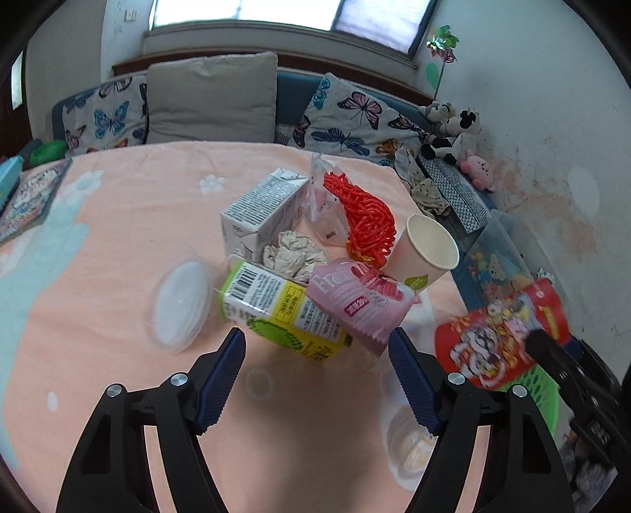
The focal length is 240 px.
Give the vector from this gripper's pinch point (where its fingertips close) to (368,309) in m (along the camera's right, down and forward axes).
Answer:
(0.034, -0.009, 0.019)

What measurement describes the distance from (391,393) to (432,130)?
1364mm

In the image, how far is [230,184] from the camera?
0.324 metres

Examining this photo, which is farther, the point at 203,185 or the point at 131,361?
the point at 203,185

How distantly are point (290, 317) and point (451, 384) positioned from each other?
0.125 meters

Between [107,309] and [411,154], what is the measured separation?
1.277 metres

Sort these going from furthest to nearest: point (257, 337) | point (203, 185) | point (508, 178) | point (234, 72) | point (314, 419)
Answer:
point (508, 178), point (234, 72), point (203, 185), point (257, 337), point (314, 419)

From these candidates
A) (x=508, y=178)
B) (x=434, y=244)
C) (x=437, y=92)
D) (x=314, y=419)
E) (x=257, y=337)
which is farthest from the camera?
(x=437, y=92)

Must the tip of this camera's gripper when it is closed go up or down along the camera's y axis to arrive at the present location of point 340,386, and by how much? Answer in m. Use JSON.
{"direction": "down", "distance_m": 0.072}

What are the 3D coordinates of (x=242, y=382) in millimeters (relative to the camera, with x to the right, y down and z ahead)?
(-61, 96, 184)

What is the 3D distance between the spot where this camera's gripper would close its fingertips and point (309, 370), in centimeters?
9.3

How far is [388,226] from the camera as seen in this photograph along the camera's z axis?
235 millimetres

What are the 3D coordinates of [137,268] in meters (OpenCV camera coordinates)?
(-0.194, -0.001, 0.214)

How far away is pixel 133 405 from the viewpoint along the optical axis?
58 mm

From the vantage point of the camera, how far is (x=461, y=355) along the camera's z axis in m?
0.140

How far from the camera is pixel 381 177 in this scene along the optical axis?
17.01 inches

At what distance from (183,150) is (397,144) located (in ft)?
3.184

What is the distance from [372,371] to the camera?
217 millimetres

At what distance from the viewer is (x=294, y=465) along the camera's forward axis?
0.150 metres

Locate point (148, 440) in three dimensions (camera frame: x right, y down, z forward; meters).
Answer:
(-0.138, 0.142, 0.126)

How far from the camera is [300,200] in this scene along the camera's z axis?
264 mm

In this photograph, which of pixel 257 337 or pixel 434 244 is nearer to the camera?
pixel 257 337

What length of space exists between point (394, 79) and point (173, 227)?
1.821 metres

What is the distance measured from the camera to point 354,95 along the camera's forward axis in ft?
2.860

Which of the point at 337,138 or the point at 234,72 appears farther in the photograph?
the point at 337,138

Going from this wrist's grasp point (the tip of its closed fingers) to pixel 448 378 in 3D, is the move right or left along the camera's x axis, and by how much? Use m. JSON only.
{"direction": "right", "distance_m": 0.048}

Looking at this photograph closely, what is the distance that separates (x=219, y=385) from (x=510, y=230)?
1.162 m
